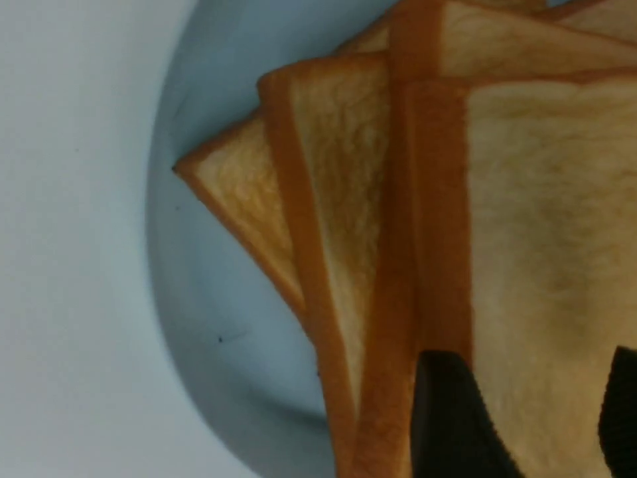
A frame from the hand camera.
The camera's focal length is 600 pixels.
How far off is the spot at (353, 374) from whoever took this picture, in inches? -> Around 5.8 inches.
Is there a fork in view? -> No, there is no fork in view.
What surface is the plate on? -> A plain white surface.
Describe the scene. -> Several slices of bread with brown crusts are piled on a pale, round plate. The plate sits on a white surface, and the dark tips of a gripper reach in from the bottom edge.
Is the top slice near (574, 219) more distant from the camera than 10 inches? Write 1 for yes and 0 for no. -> 0
